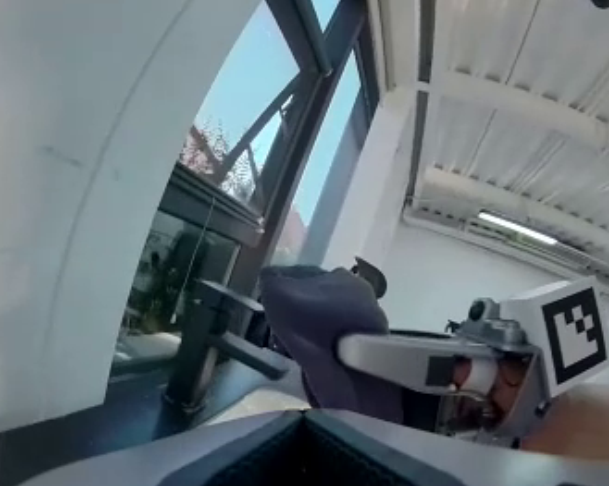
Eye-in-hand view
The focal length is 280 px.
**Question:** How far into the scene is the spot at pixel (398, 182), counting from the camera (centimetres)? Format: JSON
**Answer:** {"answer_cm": 310}

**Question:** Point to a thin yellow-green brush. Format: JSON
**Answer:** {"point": null}

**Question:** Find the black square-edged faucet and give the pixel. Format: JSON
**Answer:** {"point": [202, 342]}

